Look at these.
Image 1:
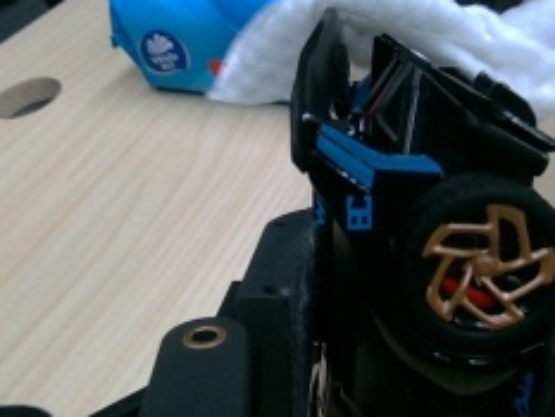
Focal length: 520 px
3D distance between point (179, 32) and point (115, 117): 7.4 centimeters
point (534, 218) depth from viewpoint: 6.6 centimeters
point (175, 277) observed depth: 24.9 centimeters
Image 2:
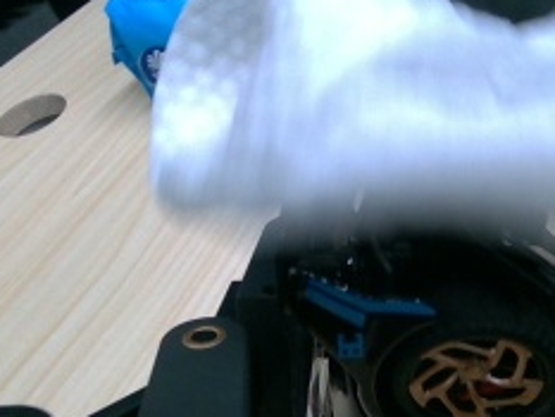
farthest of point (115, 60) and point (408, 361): Point (115, 60)
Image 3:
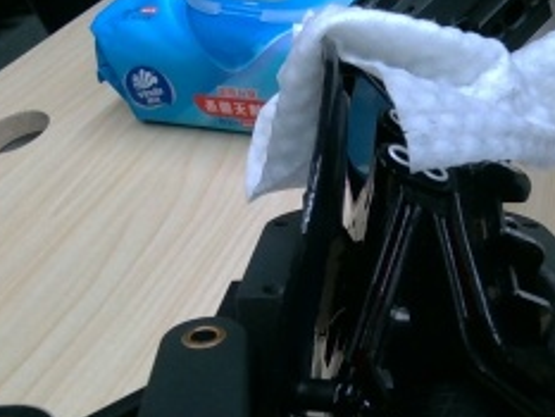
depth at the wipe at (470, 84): 7.4 centimeters
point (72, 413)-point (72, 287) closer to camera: Point (72, 413)
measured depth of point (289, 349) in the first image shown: 7.4 centimeters
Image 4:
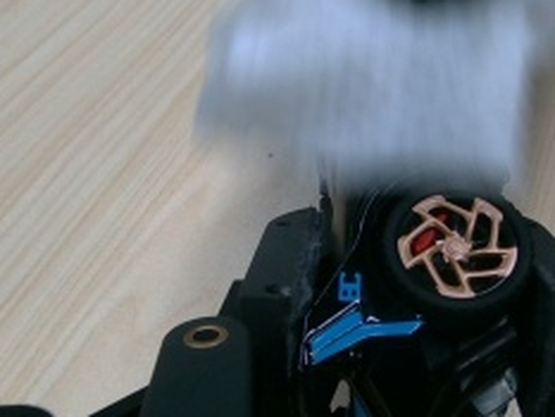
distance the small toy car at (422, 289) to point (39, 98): 19.0 centimeters
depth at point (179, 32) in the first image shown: 31.7 centimeters
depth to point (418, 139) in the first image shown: 7.7 centimeters
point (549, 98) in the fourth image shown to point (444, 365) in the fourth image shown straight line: 12.9 centimeters
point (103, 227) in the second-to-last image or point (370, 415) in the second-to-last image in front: Point (370, 415) in the second-to-last image
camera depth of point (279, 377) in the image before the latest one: 7.4 centimeters
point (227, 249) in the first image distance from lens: 25.5 centimeters
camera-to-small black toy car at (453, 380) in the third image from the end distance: 7.0 centimeters
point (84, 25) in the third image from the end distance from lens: 49.1 centimeters
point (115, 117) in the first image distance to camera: 35.3 centimeters
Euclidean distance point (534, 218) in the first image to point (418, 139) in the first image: 2.1 centimeters
